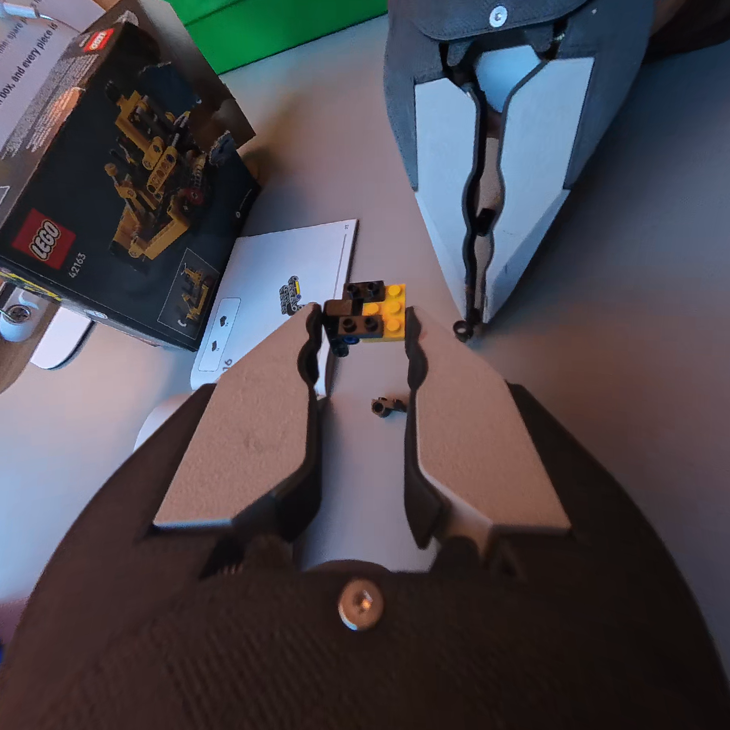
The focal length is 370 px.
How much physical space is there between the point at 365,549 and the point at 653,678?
5.54 inches

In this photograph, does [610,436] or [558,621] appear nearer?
[558,621]

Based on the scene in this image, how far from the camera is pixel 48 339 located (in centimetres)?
33.1

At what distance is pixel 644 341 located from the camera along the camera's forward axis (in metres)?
0.16

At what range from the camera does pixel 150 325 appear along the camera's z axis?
8.73 inches

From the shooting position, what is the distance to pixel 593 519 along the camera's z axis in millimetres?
66

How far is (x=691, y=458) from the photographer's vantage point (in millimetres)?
142

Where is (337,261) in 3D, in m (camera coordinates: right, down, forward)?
(-0.018, -0.068, 0.235)

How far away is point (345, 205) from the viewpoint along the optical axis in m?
0.25

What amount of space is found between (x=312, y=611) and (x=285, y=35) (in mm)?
452

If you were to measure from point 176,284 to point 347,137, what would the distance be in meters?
0.17

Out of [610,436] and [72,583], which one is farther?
[610,436]

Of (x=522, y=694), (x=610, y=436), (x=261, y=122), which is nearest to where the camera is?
(x=522, y=694)

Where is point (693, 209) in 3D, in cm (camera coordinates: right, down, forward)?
(15.0, -7.2, 16.7)

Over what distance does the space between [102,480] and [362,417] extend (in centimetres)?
18.8

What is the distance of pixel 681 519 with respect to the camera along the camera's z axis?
5.43 inches

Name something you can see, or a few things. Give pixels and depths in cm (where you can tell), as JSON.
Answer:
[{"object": "small yellow-and-black assembly", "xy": [370, 313], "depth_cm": 13.8}, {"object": "loose black pin", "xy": [387, 405], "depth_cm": 18.5}, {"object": "grey table", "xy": [642, 380], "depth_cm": 15.5}, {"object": "tiny black connector", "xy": [463, 327]}, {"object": "open instruction booklet", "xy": [286, 264], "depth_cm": 25.1}]

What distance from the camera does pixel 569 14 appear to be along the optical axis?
0.12 meters
